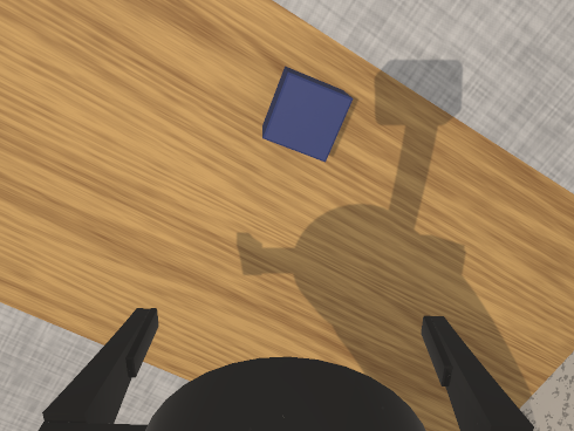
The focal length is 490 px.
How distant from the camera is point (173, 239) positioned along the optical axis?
0.294 meters

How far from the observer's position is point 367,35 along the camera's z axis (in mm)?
258

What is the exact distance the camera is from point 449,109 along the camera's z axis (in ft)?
0.899

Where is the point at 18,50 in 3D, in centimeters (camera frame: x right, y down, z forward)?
(-13.7, -8.4, 25.2)

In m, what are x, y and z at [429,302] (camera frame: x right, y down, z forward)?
(0.093, 0.057, 0.320)

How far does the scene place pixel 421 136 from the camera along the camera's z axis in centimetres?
27.9

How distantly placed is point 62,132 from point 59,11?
62 millimetres

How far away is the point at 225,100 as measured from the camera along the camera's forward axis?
26.6 cm

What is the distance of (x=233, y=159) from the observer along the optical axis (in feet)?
0.913

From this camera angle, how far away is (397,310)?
32.1cm

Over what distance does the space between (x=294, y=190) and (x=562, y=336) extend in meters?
0.215

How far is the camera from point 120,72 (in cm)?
25.8
